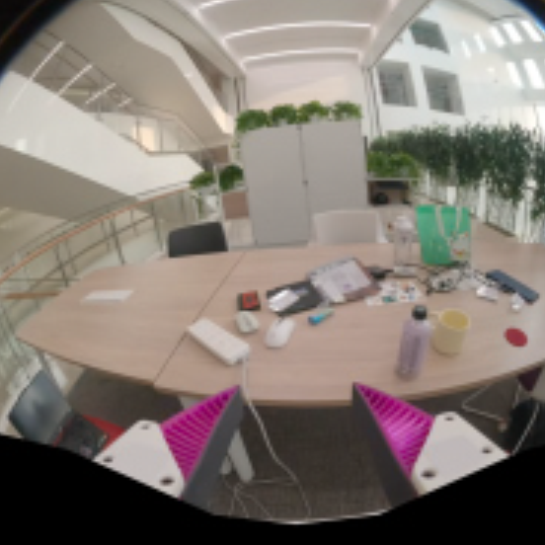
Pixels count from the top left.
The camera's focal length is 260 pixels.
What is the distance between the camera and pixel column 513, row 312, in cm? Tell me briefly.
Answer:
I'd say 57.8 centimeters.
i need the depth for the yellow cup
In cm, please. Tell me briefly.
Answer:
Maybe 49.4 centimeters.
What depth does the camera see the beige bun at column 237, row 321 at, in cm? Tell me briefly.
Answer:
This photo doesn't show any beige bun.
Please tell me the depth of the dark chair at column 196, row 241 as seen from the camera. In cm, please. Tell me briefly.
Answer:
That's 184.2 centimeters.
